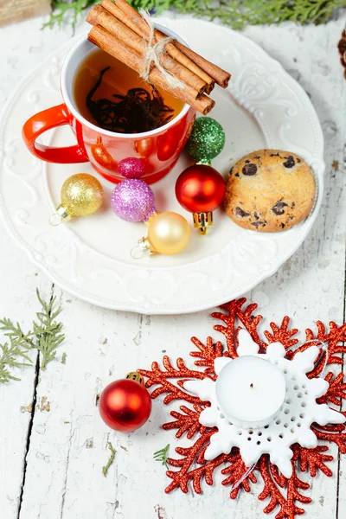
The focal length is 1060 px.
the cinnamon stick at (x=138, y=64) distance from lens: 578 millimetres
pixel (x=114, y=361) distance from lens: 610 millimetres
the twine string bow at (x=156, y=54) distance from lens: 572 millimetres
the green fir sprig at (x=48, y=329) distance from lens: 617 millimetres
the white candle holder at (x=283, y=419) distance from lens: 582 millimetres
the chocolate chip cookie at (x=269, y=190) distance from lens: 613 millimetres
